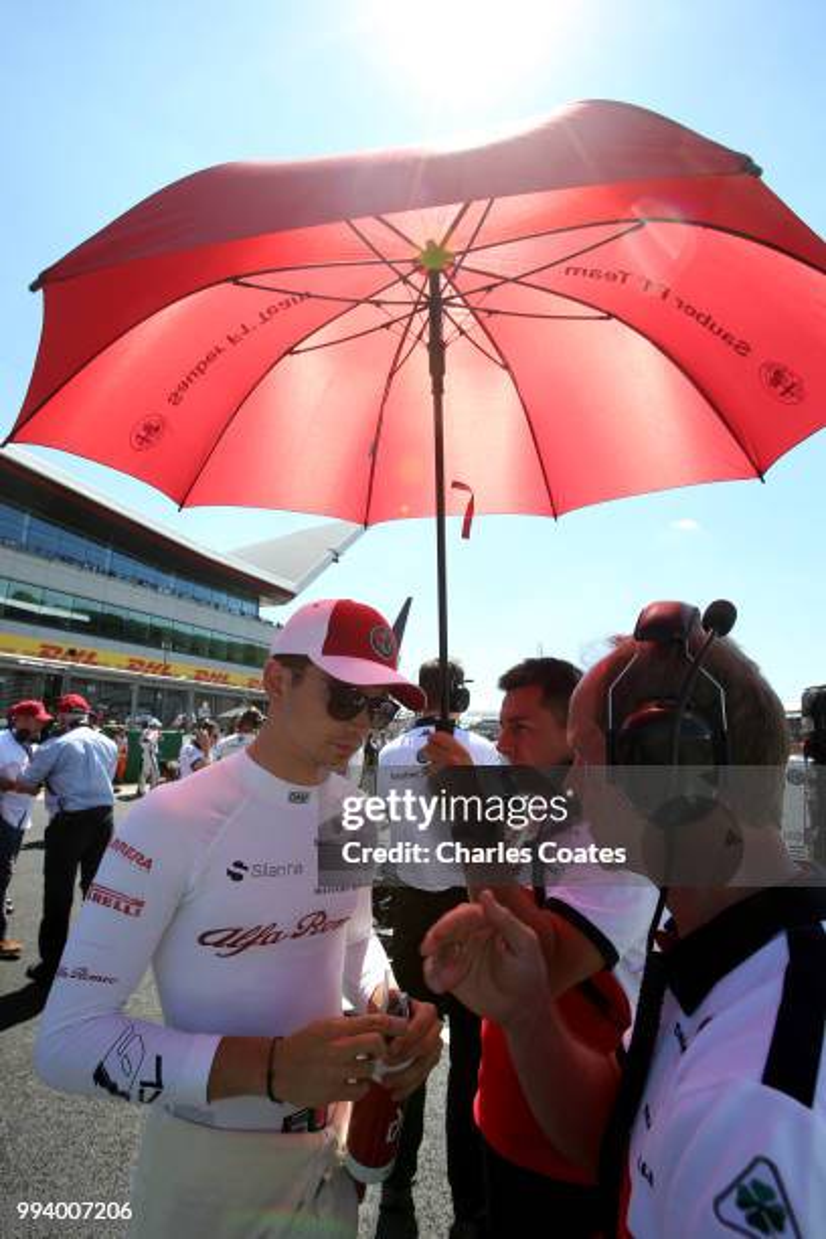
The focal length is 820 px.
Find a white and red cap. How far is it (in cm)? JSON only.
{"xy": [349, 646], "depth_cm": 122.7}
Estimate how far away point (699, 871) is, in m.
0.749
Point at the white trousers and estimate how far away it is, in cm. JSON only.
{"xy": [239, 1185], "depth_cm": 103.6}
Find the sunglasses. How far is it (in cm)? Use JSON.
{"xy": [359, 703], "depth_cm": 121.6}
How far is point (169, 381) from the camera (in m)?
1.772
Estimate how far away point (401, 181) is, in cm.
102.0
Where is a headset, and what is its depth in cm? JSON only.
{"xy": [673, 721], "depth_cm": 77.0}
